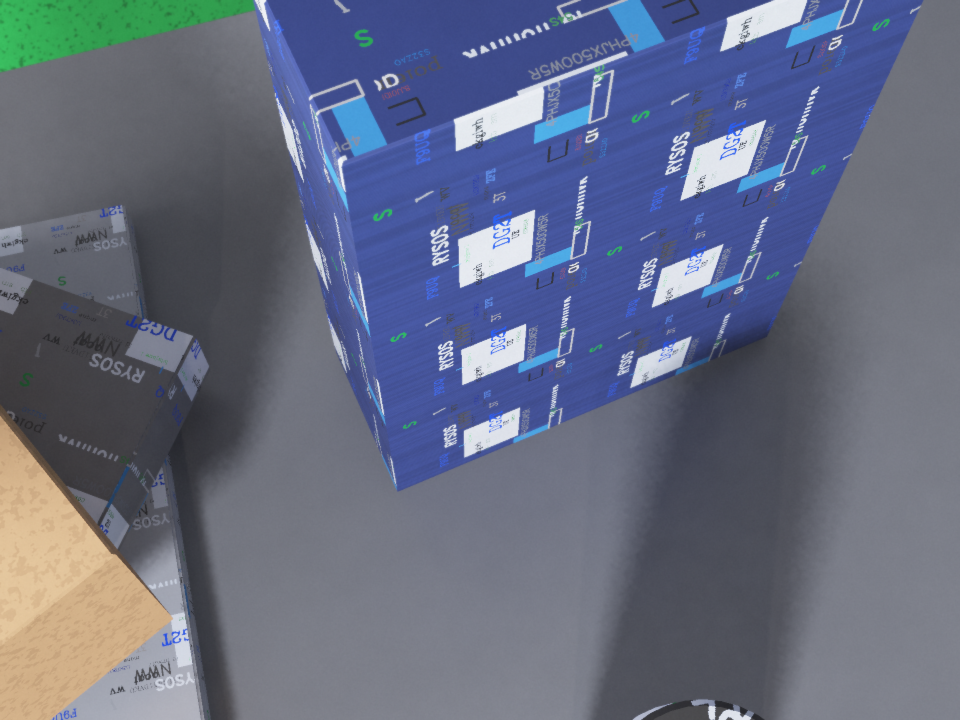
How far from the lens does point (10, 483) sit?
0.377m

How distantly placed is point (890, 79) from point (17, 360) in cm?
38.0

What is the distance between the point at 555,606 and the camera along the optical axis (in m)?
0.487

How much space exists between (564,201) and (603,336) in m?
0.106

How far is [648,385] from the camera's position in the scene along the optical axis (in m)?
0.520

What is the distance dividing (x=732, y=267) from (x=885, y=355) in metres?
0.113

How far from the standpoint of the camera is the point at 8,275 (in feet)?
1.615

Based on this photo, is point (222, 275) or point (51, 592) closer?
point (51, 592)

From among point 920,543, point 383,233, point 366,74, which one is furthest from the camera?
point 920,543

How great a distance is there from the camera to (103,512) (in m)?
0.456

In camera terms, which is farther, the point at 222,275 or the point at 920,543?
the point at 222,275

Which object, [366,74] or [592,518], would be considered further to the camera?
[592,518]

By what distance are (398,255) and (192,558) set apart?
7.88 inches

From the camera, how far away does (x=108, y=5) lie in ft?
4.498

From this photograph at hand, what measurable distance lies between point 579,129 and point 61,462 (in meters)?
0.236

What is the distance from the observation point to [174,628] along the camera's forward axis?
0.468m

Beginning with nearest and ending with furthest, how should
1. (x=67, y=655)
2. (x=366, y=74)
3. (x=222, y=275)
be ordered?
(x=366, y=74) < (x=67, y=655) < (x=222, y=275)

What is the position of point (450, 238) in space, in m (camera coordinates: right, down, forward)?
(-0.008, -0.032, 0.347)

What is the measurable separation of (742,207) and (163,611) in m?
0.223

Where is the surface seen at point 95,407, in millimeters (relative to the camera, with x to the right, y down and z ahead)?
(-135, 17, 471)

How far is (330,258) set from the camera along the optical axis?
1.315ft

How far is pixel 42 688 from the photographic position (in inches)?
15.84

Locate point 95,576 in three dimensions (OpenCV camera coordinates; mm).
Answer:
(-107, 60, 370)
